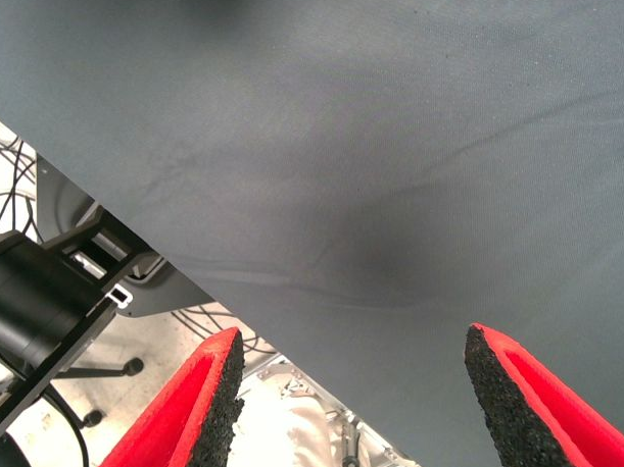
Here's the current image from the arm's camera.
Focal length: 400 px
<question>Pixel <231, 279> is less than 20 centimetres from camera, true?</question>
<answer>no</answer>
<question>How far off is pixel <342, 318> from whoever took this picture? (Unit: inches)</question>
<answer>11.9 inches</answer>
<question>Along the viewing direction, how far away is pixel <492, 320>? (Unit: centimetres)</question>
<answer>29.2 centimetres</answer>
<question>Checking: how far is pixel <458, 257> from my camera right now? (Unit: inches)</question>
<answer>10.8 inches</answer>
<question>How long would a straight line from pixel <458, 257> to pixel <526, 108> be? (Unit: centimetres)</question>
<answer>10.4 centimetres</answer>
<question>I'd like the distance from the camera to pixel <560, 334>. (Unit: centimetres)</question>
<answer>29.3 centimetres</answer>
